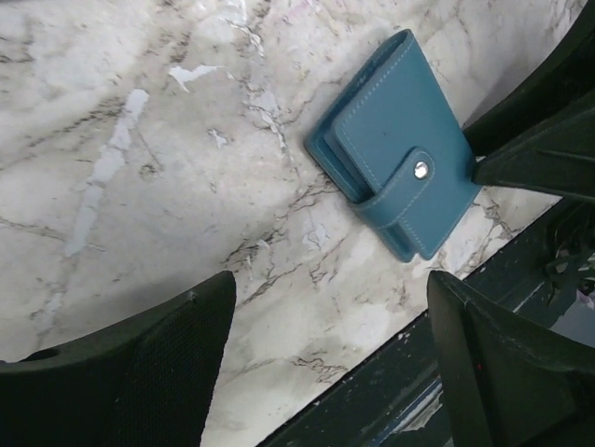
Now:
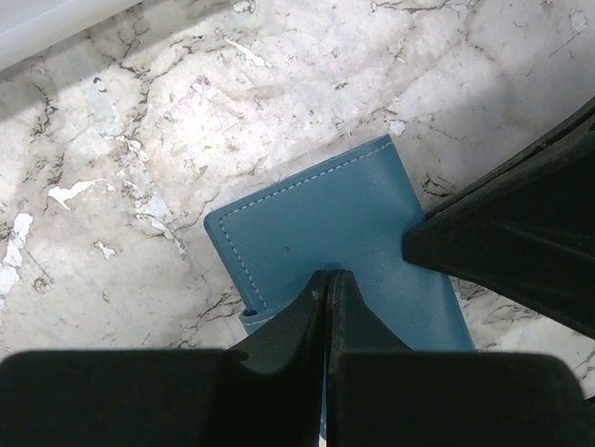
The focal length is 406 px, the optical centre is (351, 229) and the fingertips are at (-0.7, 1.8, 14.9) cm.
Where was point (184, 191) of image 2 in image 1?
[290, 90]
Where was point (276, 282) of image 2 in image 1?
[381, 164]
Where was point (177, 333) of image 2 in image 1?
[271, 222]
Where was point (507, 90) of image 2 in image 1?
[471, 54]
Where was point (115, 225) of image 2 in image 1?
[230, 114]
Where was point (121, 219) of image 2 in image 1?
[236, 109]
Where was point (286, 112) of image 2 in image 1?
[364, 38]
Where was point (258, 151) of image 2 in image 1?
[345, 65]
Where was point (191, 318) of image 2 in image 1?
[283, 208]
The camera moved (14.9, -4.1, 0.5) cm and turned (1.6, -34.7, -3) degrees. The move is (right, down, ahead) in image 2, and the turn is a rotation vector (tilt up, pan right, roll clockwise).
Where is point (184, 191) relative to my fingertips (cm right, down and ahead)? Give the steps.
Same point in image 1: (290, 90)
Lens distortion: small
With the camera's turn undone = (290, 90) rotated by (-1.6, 34.7, 3) degrees = (558, 92)
Disparity in x = 558 - 184 = 374 px
Pixels from centre = 558 - 351 = 207 px
Depth = (focal length * move right - pixels from centre * move ahead) / disparity = (406 * 14.9 - 207 * 0.5) / 374 = (6049.4 - 103.5) / 374 = 5945.9 / 374 = 15.9 cm
Right of the camera = (x - centre x) * depth / focal length = (184 - 351) * 15.9 / 406 = -6.5 cm
Down from the camera = (y - centre y) * depth / focal length = (191 - 229) * 15.9 / 406 = -1.5 cm
From the fingertips = (right, down, depth) - fingertips = (-6.5, -1.5, 15.9) - (-0.7, 1.8, 14.9) = (-5.8, -3.3, 1.0) cm
Would closing now pinch that exact spot? no
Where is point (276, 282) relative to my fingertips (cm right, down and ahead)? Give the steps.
Same point in image 1: (381, 164)
Lens distortion: small
With the camera's turn undone = (381, 164) rotated by (-1.6, 34.7, 3) degrees = (683, 169)
Disparity in x = 683 - 276 = 407 px
Pixels from centre = 683 - 351 = 332 px
Depth = (focal length * move right - pixels from centre * move ahead) / disparity = (406 * 14.9 - 332 * 0.5) / 407 = (6049.4 - 166) / 407 = 5883.4 / 407 = 14.5 cm
Right of the camera = (x - centre x) * depth / focal length = (276 - 351) * 14.5 / 406 = -2.7 cm
Down from the camera = (y - centre y) * depth / focal length = (282 - 229) * 14.5 / 406 = 1.9 cm
From the fingertips = (right, down, depth) - fingertips = (-2.7, 1.9, 14.5) - (-0.7, 1.8, 14.9) = (-2.0, 0.1, -0.4) cm
Would closing now pinch that exact spot? yes
